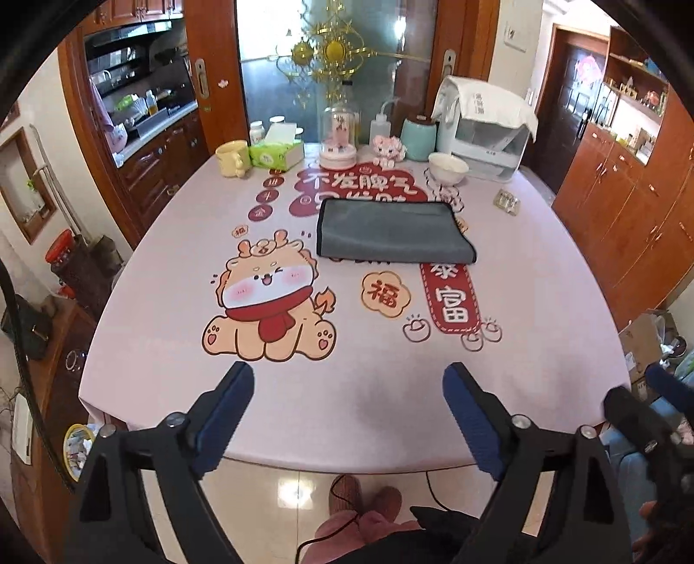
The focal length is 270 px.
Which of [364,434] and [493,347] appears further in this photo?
[493,347]

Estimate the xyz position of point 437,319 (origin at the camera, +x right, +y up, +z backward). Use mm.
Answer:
(146, -40, -407)

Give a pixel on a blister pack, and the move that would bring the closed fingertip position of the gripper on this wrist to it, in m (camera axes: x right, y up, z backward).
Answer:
(506, 201), offset (0.459, 0.298, -0.496)

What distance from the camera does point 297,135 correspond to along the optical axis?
0.712 m

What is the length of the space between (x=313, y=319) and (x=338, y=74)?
29.59 inches

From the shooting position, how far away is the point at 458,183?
2.206 feet

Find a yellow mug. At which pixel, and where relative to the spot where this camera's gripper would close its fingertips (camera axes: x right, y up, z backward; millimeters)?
(232, 160), offset (-300, 392, -474)

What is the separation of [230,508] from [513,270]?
1237 millimetres

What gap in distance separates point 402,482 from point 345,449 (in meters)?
0.784

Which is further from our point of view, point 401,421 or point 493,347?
point 493,347

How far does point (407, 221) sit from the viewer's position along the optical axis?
0.529 metres

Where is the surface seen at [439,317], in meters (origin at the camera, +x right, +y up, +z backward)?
(0.151, -0.037, -0.409)

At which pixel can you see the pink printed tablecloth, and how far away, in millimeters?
(173, 260), 472 millimeters

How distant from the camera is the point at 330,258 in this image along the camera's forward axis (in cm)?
47.7

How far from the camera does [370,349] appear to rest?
376 mm

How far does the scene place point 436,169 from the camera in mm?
616

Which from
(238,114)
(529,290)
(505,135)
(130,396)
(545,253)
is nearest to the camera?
(130,396)

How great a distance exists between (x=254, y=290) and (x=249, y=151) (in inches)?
18.91

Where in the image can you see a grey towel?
(391, 232)

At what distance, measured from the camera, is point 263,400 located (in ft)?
1.071

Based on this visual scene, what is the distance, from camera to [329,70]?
612mm
